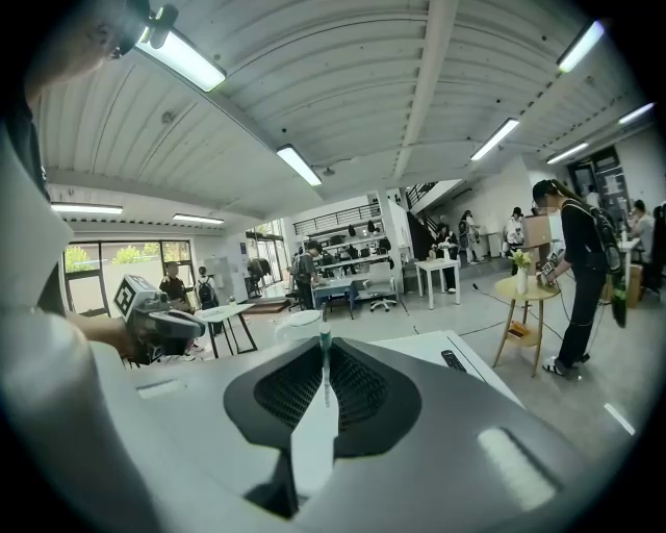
Work out how far the surface at 411,295 is from the camera's viewpoint. I need it in centimeters. No need to be exact.
Answer:
326
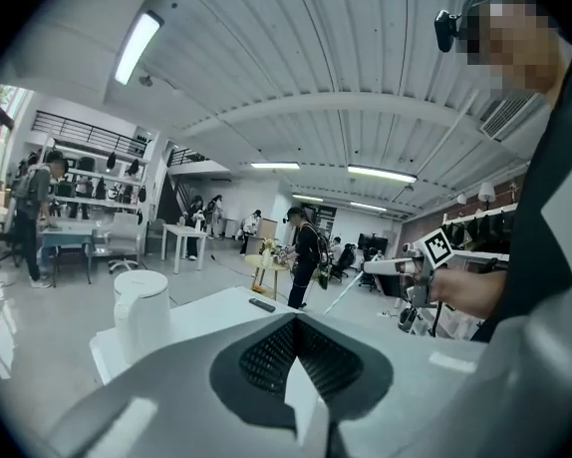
Work out how far the surface at 165,270 is from the camera's viewpoint. I need it in centimeters. No need to be exact.
Answer:
222
